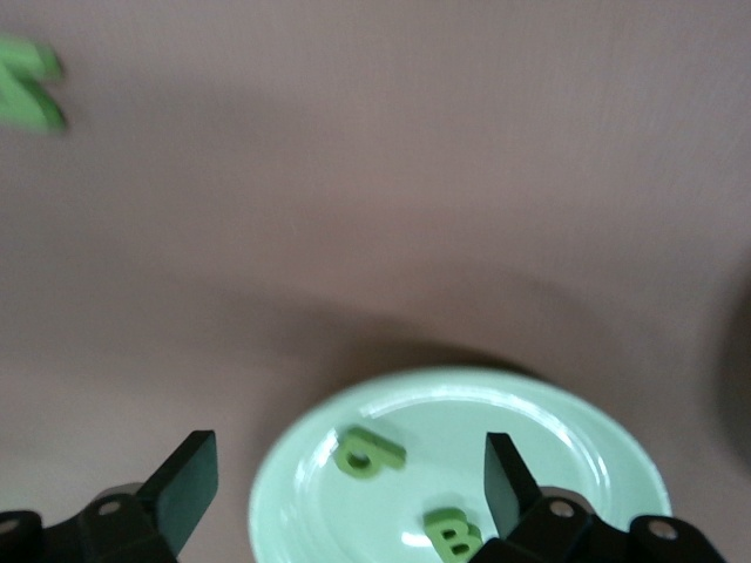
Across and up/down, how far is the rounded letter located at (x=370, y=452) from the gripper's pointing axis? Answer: Right by 6 mm; down by 23 mm.
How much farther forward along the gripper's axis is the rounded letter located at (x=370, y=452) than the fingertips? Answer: 54 mm.
